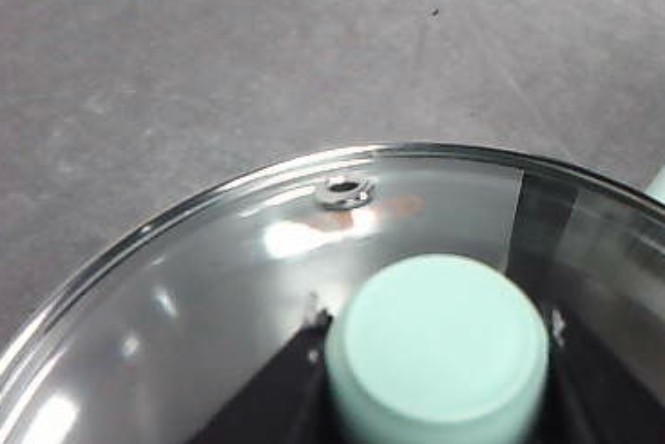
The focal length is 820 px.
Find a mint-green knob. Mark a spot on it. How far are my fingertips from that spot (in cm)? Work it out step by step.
Where the fingertips would meet: pixel (445, 334), depth ≈ 12.3 cm
Mint-green knob: pixel (435, 348), depth ≈ 10.2 cm
Ahead = object depth − fingertip depth = 10.2 − 12.3 = -2.1 cm
Right of the fingertips ≈ -0.1 cm
Down from the fingertips ≈ -0.3 cm
Distance = √(ahead² + right² + down²) = √((-2.1)² + (-0.1)² + (-0.3)²) = 2.1 cm
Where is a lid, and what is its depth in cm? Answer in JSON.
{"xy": [162, 327], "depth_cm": 16.0}
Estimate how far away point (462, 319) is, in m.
0.105
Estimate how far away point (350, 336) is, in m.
0.104
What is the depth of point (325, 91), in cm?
42.8
